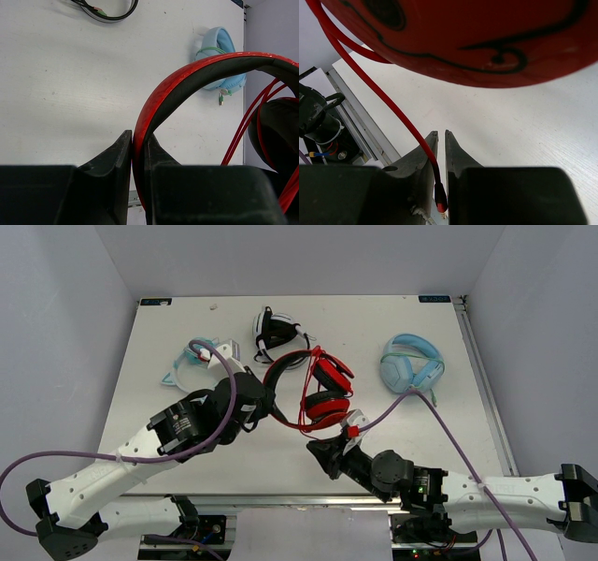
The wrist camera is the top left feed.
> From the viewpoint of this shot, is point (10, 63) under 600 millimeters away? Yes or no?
Yes
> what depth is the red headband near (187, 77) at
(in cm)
12 centimeters
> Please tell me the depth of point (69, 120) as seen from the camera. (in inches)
15 inches
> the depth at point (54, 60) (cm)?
36 centimeters
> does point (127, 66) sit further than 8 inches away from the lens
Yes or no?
Yes
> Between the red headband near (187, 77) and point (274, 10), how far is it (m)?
0.84 meters
